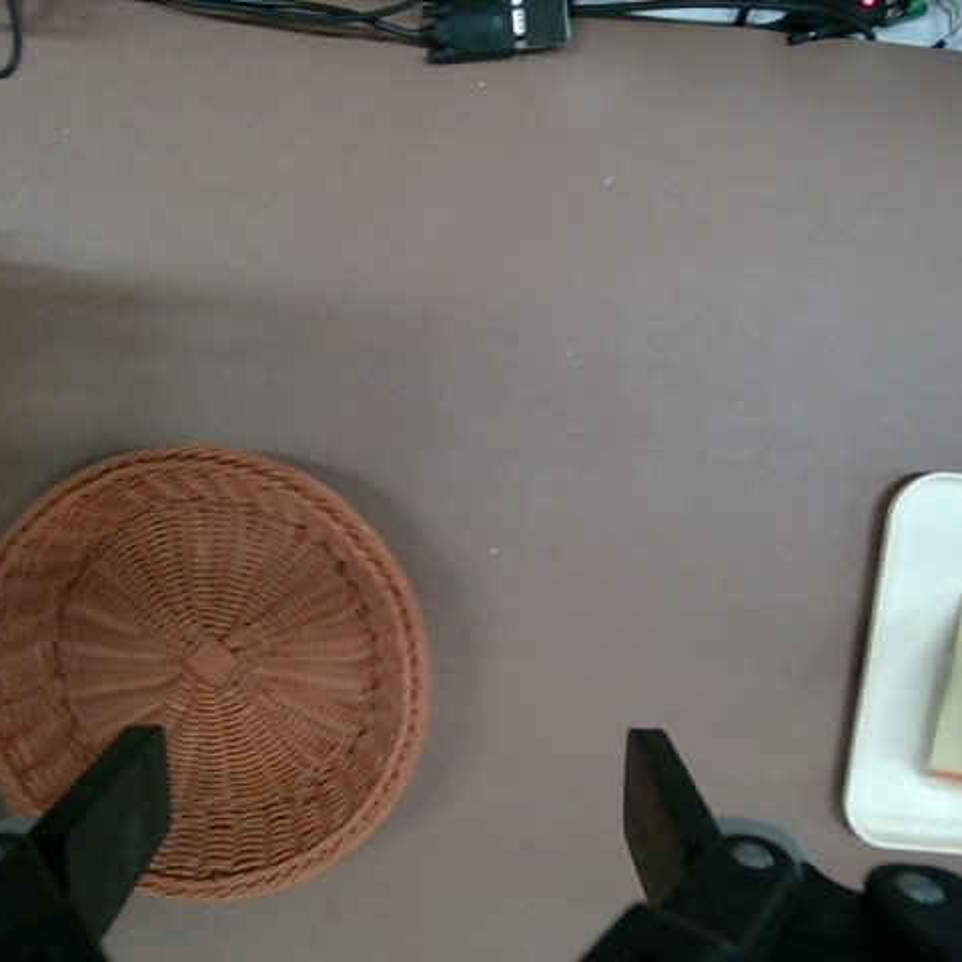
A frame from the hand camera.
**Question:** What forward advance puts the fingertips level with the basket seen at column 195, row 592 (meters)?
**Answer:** 0.345 metres

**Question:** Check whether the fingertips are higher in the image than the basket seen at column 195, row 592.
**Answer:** No

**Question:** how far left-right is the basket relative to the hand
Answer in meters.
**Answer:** Left by 0.162 metres

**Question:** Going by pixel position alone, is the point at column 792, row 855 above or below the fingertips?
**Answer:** Below

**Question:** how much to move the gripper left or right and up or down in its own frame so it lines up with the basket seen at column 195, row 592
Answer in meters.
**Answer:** Left by 0.162 metres, down by 0.073 metres

